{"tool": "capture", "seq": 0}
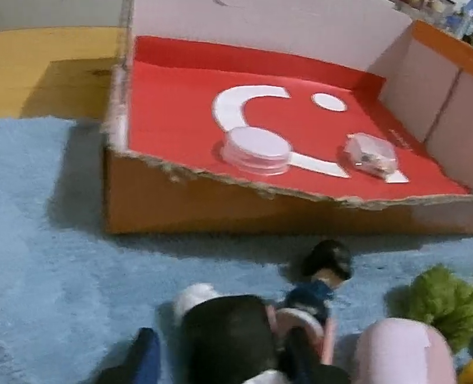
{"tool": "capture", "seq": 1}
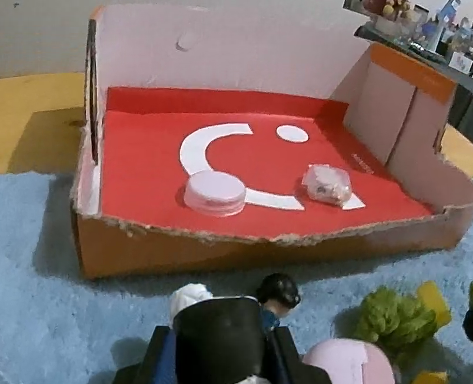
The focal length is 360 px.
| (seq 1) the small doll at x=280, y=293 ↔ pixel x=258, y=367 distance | 7.3 cm |
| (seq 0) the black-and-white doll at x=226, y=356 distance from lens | 10.3 cm |
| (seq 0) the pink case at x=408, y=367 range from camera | 11.2 cm |
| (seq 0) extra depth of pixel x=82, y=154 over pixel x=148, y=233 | 3.5 cm |
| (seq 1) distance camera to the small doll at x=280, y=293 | 17.2 cm |
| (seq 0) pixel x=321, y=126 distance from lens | 28.8 cm |
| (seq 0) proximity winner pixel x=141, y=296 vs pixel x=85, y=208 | Pixel x=141, y=296 |
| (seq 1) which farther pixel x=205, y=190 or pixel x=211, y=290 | Pixel x=205, y=190 |
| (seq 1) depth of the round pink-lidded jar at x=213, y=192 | 22.6 cm |
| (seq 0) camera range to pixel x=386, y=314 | 15.7 cm |
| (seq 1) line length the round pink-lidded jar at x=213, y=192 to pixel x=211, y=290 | 6.5 cm |
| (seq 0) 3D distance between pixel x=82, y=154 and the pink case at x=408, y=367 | 19.2 cm |
